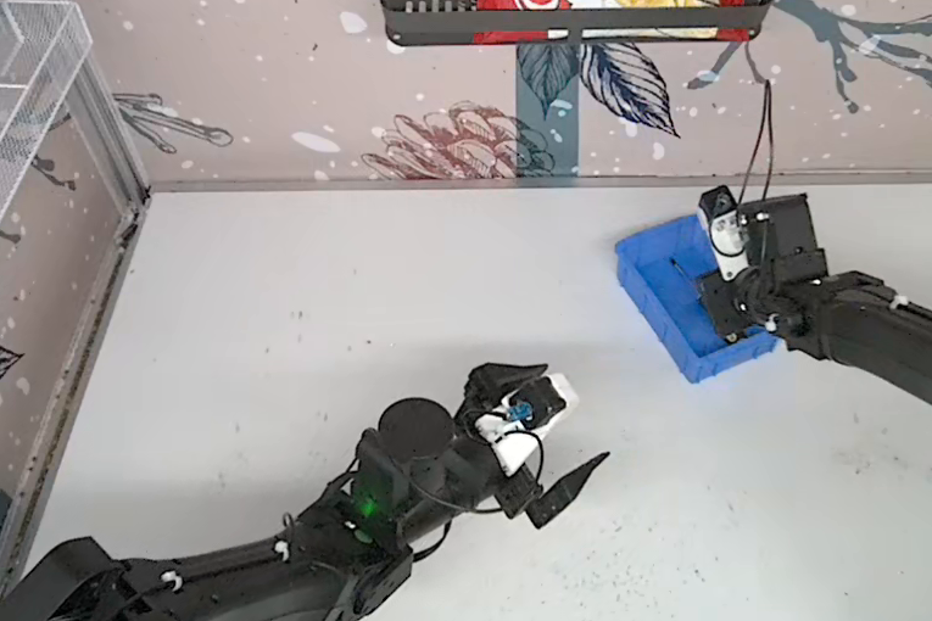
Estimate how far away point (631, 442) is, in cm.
98.1
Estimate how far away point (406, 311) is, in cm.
109.2
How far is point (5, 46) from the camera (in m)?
0.928
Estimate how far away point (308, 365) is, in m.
1.071
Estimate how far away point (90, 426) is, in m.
1.009
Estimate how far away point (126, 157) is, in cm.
121.7
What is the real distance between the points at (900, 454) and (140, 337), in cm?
89.4
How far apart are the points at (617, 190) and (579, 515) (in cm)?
51.4
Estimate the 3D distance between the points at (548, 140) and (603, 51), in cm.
15.7
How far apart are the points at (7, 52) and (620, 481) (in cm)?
78.8
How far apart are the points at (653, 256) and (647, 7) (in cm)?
33.9
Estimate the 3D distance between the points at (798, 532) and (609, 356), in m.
0.291
